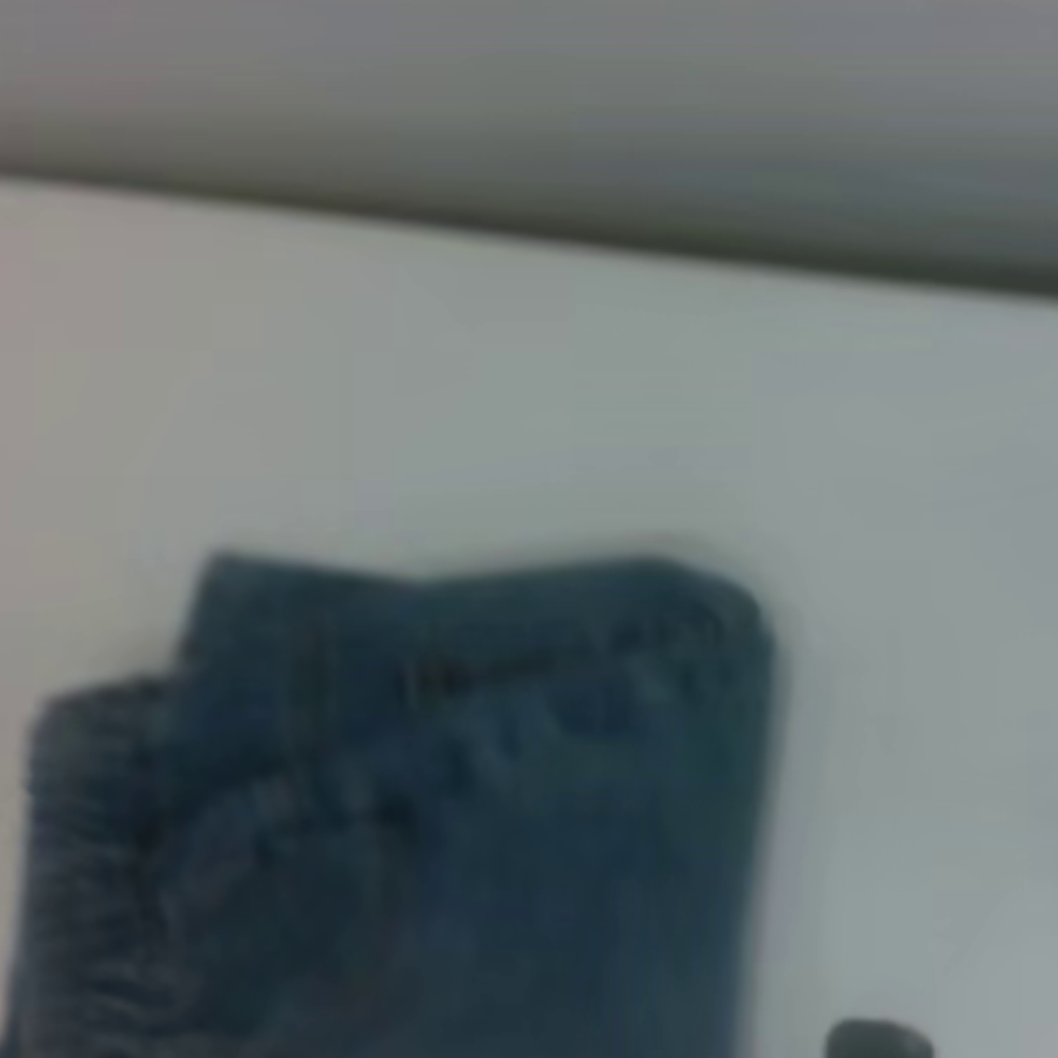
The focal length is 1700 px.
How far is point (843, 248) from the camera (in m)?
0.686
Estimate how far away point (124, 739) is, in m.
0.598
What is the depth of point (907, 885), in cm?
55.3
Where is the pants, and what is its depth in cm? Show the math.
Pixel: (419, 865)
Edge pixels: (29, 835), (747, 911)
Apparent span = √((747 − 29)² + (911 − 835)²) = 722 px
Actual span ≈ 24.9 cm
Depth = focal length × actual span ÷ apparent span = 1700 × 24.9 ÷ 722 = 58.6 cm
